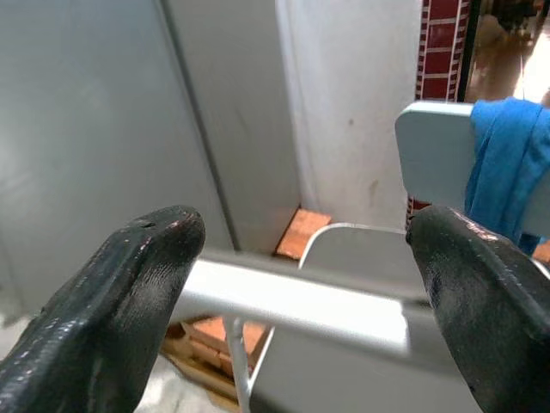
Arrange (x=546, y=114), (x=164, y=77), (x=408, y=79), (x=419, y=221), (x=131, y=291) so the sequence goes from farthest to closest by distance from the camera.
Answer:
(x=408, y=79)
(x=164, y=77)
(x=546, y=114)
(x=419, y=221)
(x=131, y=291)

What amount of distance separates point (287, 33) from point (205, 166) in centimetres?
42.3

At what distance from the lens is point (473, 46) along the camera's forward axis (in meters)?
0.628

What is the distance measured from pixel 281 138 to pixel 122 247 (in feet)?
2.663

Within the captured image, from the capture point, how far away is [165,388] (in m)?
0.893

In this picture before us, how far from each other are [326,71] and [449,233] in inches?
32.64

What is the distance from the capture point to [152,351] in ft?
0.252

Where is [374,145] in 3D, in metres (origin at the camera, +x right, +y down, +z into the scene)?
(0.250, -0.145, 0.878)

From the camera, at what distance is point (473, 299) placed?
0.072m

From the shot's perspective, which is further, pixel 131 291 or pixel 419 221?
pixel 419 221

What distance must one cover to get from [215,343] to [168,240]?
30.72 inches

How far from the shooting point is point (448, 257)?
81 mm

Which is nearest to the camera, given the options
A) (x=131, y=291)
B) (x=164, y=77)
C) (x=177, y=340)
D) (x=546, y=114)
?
(x=131, y=291)

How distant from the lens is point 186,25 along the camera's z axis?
498 mm

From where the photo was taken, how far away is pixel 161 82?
20.76 inches

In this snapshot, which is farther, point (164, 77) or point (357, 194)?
point (357, 194)

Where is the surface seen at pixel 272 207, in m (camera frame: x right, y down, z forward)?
(-0.006, 0.011, 0.865)

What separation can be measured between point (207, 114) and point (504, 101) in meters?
0.420

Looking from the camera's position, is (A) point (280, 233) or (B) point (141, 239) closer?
(B) point (141, 239)

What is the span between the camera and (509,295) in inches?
2.42

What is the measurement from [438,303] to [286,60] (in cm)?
83.6

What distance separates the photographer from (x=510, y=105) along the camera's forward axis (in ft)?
1.386

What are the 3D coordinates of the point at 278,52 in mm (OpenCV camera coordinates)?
(8, -347, 800)
